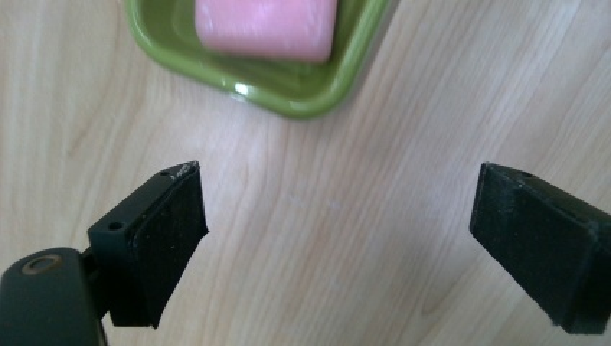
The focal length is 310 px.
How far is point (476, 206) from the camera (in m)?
0.098
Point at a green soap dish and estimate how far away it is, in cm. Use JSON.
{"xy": [297, 90], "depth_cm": 12.8}
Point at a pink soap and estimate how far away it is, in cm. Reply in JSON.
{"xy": [277, 29], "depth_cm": 11.2}
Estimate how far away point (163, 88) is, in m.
0.160
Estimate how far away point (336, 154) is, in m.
0.166
